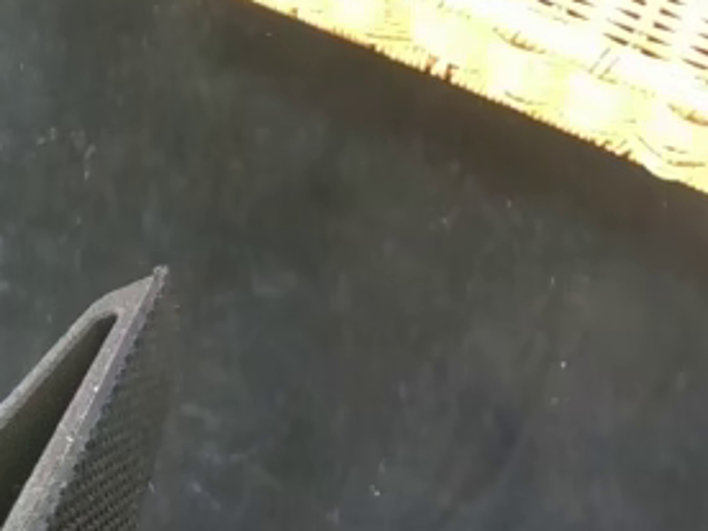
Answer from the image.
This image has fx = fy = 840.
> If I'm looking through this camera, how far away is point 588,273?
around 11.1 inches
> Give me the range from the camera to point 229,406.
around 11.9 inches
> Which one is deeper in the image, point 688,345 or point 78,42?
point 78,42
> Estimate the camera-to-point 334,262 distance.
around 11.9 inches
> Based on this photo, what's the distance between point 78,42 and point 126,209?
around 2.8 inches
